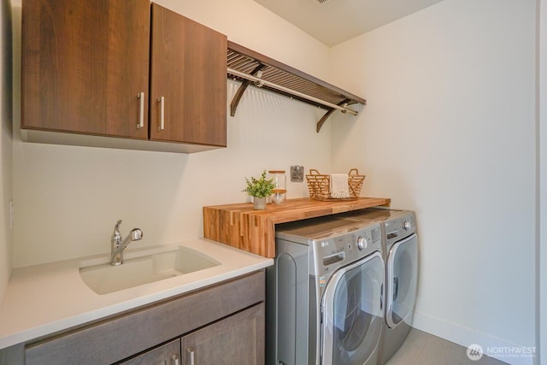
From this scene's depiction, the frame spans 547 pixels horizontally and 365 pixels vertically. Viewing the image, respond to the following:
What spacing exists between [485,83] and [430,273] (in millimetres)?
1547

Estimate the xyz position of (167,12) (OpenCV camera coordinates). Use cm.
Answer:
(-49, -80, 118)

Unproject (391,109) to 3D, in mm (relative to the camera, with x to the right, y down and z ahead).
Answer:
(1097, -673, 2336)

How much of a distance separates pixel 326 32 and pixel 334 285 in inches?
94.0

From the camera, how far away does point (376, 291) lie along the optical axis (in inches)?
61.5

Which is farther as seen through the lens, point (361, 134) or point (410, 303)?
point (361, 134)

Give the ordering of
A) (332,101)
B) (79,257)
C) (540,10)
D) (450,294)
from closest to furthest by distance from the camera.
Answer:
(79,257)
(540,10)
(450,294)
(332,101)

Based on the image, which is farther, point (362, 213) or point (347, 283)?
point (362, 213)

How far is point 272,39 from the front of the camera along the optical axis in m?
2.21

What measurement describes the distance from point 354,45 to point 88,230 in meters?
2.78

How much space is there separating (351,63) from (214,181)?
1939 mm

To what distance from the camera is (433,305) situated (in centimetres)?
211

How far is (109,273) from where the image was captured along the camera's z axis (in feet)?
4.25

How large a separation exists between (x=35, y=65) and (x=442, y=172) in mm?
2515

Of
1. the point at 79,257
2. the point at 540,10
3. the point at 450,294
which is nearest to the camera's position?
the point at 79,257

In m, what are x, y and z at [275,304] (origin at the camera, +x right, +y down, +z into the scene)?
(0.01, 0.66, 1.36)

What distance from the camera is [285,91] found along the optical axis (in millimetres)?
2088

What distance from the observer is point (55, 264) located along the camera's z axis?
119 centimetres

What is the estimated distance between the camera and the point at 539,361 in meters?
1.53

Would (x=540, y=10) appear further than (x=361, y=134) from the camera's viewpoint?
No

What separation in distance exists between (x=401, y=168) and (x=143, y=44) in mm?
2144

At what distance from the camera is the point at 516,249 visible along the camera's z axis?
1.75m

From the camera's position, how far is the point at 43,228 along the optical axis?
1192mm
